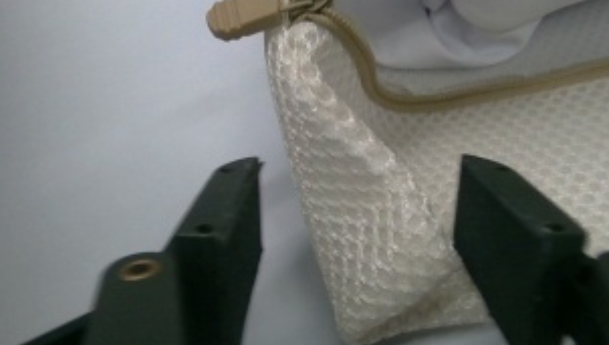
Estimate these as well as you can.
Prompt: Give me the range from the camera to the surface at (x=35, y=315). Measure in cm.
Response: About 12.3 centimetres from the camera.

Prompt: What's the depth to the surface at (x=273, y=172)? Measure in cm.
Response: It's 13.6 centimetres away.

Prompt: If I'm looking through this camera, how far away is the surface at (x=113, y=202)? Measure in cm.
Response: Looks like 14.1 centimetres.

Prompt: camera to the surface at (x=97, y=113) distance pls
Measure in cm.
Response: It's 16.7 centimetres away.

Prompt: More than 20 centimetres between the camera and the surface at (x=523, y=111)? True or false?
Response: false

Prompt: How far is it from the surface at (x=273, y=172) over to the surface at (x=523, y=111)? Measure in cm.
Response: 7.7 centimetres or so.

